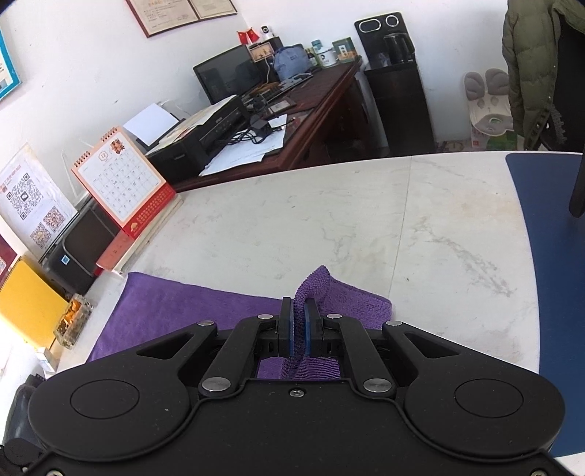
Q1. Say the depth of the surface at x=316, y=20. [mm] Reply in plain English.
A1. Close to 1298 mm.

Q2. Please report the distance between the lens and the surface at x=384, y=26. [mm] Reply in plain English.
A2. About 1124 mm from the camera.

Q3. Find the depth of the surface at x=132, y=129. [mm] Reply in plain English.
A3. Depth: 882 mm.

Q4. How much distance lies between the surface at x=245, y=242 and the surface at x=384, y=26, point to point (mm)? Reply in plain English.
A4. That's roughly 1508 mm.

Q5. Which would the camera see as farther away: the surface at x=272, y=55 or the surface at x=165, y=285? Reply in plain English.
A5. The surface at x=272, y=55 is further away.

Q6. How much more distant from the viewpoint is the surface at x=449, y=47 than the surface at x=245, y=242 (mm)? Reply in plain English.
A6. Close to 679 mm.

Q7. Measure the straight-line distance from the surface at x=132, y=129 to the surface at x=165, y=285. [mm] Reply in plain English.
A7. They're about 808 mm apart.

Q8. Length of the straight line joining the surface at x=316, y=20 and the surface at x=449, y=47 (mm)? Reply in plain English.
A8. 827 mm or so.

